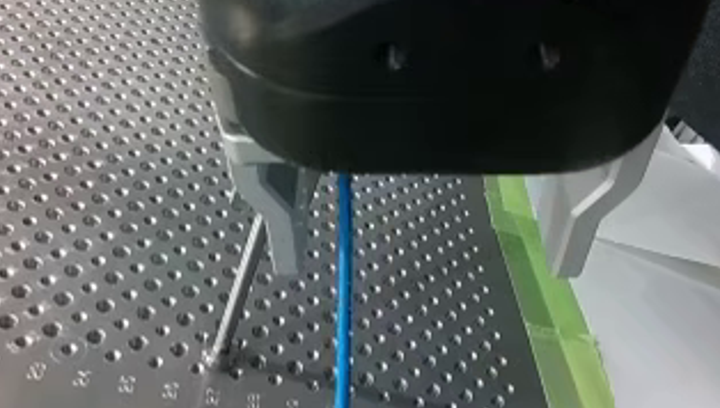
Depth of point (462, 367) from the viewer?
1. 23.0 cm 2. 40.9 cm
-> 2. 40.9 cm
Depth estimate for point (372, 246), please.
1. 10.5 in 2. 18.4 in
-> 2. 18.4 in
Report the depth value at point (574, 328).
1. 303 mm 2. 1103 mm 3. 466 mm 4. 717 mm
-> 3. 466 mm
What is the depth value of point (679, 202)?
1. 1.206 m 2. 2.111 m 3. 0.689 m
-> 3. 0.689 m
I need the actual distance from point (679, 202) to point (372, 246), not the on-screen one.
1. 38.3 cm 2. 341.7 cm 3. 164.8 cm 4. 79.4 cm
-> 1. 38.3 cm
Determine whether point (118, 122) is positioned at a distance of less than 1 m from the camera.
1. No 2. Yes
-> 2. Yes
